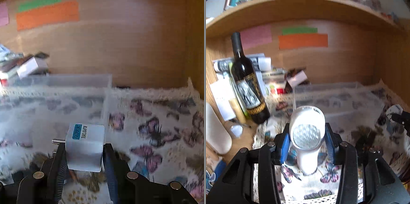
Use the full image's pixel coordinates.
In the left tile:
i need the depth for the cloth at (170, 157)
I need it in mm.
193 millimetres

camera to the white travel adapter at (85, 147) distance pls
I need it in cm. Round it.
11 centimetres

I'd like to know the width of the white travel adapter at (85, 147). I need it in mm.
28 millimetres

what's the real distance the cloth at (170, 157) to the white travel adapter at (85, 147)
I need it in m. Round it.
0.17 metres

